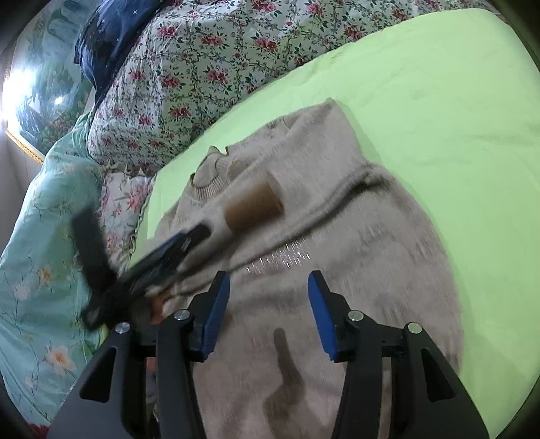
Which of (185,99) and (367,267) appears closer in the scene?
(367,267)

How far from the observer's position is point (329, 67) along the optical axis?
1.017 ft

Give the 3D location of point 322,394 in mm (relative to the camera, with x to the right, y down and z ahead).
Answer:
(45, 138, 122)

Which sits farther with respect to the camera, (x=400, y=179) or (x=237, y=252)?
(x=237, y=252)

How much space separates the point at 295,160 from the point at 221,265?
0.548ft

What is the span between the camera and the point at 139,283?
0.487 feet

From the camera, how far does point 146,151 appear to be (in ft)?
1.911

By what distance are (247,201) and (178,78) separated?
39.9 centimetres

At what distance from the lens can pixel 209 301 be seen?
0.301 feet

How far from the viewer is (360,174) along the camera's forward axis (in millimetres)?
181

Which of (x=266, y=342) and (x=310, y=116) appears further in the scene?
(x=310, y=116)

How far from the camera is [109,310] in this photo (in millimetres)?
131

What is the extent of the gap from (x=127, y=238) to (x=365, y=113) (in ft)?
2.356

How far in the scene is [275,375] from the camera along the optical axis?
0.513ft

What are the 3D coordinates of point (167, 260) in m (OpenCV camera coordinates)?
(-0.085, 0.031, 0.162)

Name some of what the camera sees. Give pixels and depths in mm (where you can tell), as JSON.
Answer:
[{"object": "teal flowered duvet", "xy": [41, 253]}, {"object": "dark blue cloth", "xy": [108, 37]}, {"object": "beige knit sweater", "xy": [371, 253], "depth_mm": 152}, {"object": "floral quilt", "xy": [203, 68], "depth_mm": 375}]

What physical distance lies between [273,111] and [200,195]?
0.692ft

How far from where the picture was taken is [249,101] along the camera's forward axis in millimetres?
426
